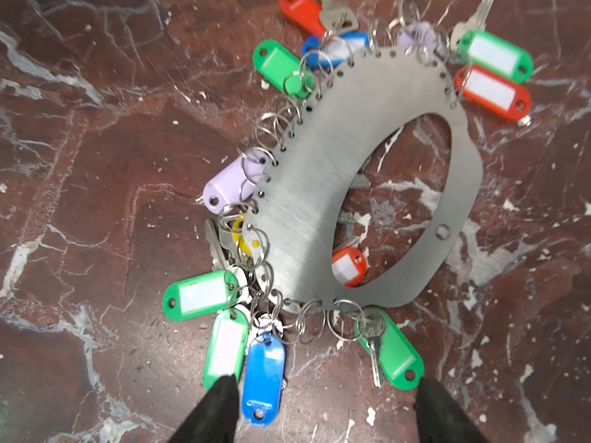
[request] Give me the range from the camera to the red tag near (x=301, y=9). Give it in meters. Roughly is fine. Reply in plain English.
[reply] Depth: 0.22 metres.
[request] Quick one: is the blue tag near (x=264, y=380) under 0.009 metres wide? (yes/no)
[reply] no
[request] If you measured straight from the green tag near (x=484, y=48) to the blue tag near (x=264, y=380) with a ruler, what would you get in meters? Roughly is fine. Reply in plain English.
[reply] roughly 0.24 metres
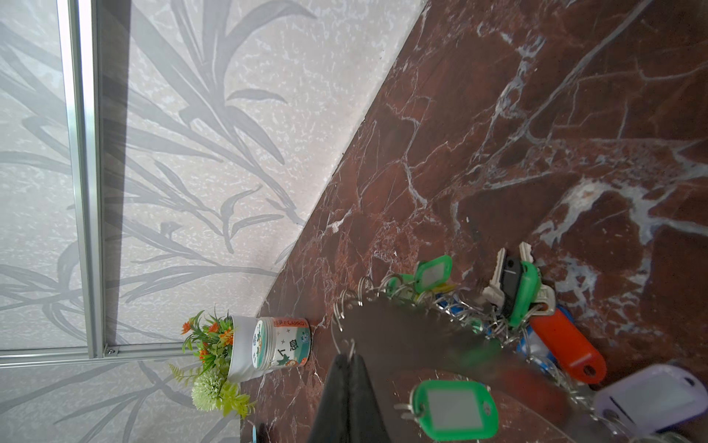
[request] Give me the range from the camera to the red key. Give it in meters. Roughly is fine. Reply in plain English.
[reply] Depth: 0.16 metres.
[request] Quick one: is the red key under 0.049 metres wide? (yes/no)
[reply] yes
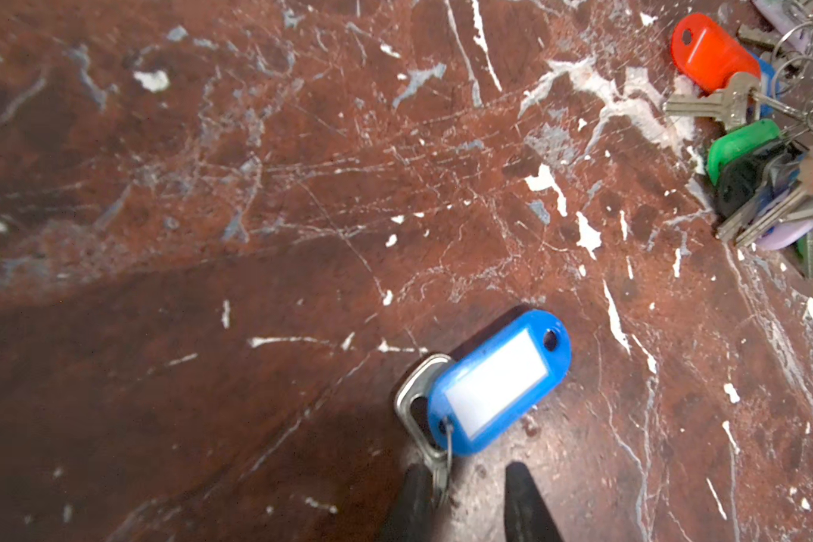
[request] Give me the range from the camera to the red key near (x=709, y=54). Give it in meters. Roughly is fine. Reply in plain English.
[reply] Depth: 0.16 metres.
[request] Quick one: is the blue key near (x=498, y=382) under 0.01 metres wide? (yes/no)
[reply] no
